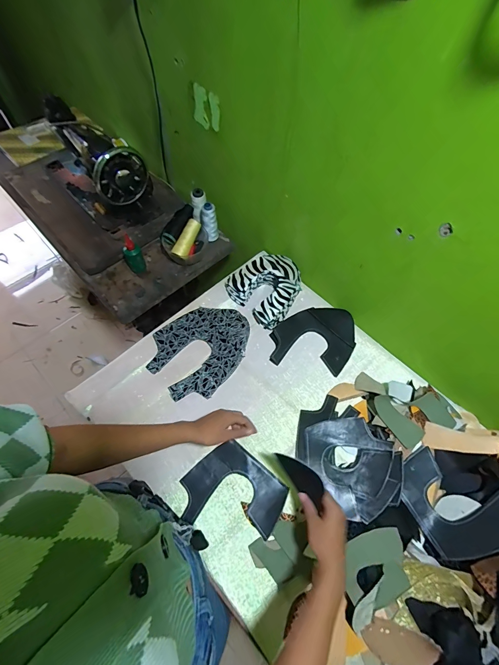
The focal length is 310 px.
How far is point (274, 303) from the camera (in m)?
0.758
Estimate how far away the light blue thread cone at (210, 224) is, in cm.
85.6
